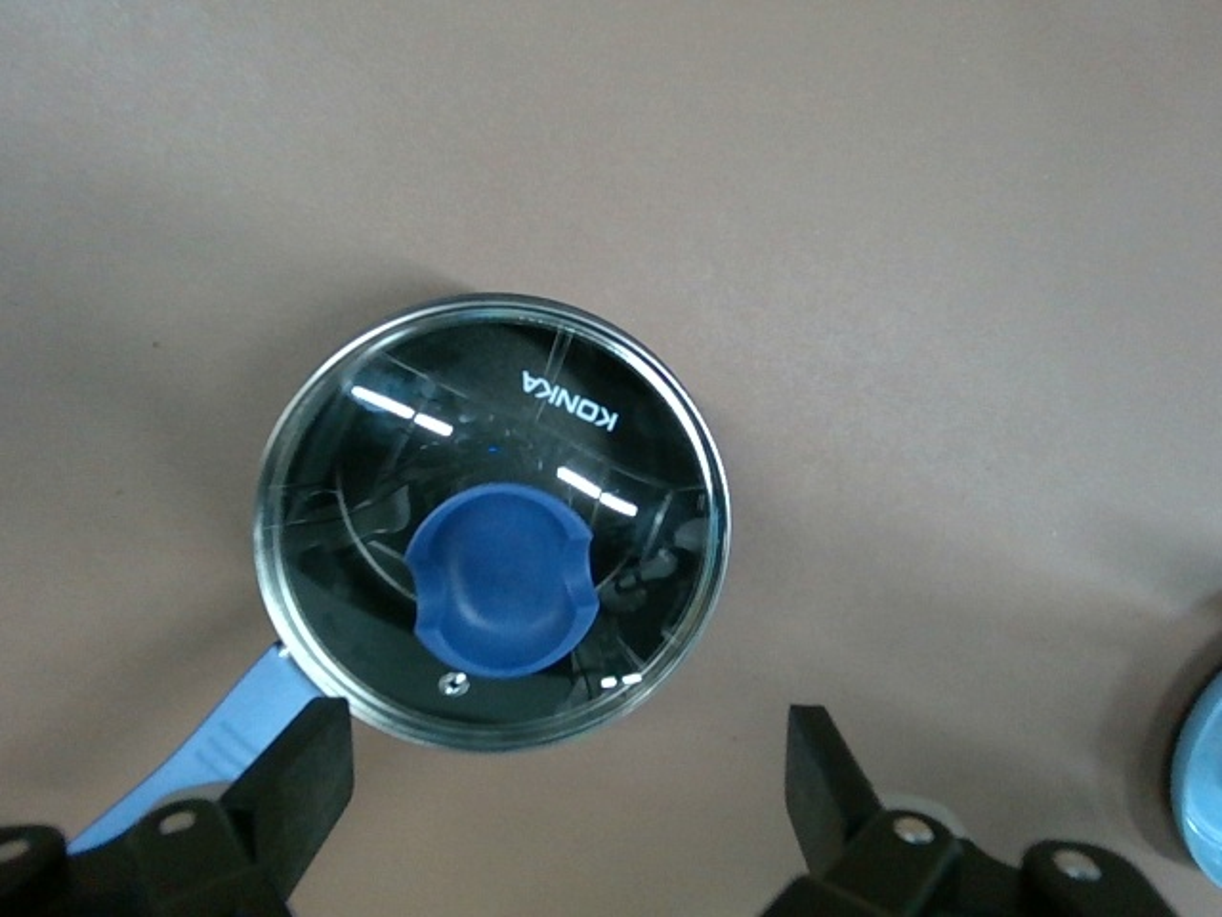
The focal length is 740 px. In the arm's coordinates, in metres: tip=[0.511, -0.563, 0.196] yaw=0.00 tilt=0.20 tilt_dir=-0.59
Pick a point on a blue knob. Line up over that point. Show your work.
Blue knob: at (499, 558)
Spot straight below the gripper: (547, 625)
Offset right in the image ≈ -0.014 m
Offset up in the image ≈ 0.021 m
Image right, in the arm's axes = (cos(yaw), sin(yaw)) = (cos(0.00), sin(0.00)) = (1.000, 0.000)
Image up, in the arm's axes = (-sin(yaw), cos(yaw)) = (0.000, 1.000)
Move = offset right · image right + offset up · image up = -0.014 · (1.000, 0.000) + 0.021 · (0.000, 1.000) = (-0.014, 0.021) m
Target = tip + move = (0.511, -0.563) + (-0.014, 0.021) = (0.497, -0.542) m
Length of the move = √((-0.014)² + 0.021²) = 0.025 m
Lined up before moving (within 0.02 m)? 0.025 ≥ 0.02, so no
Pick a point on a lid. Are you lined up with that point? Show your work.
Lid: at (493, 511)
Spot straight below the gripper: (547, 625)
Offset right in the image ≈ -0.015 m
Offset up in the image ≈ 0.037 m
Image right, in the arm's axes = (cos(yaw), sin(yaw)) = (cos(0.00), sin(0.00)) = (1.000, 0.000)
Image up, in the arm's axes = (-sin(yaw), cos(yaw)) = (0.000, 1.000)
Move = offset right · image right + offset up · image up = -0.015 · (1.000, 0.000) + 0.037 · (0.000, 1.000) = (-0.015, 0.037) m
Target = tip + move = (0.511, -0.563) + (-0.015, 0.037) = (0.496, -0.526) m
Length of the move = √((-0.015)² + 0.037²) = 0.040 m
Lined up (within 0.02 m)? 0.040 ≥ 0.02, so no
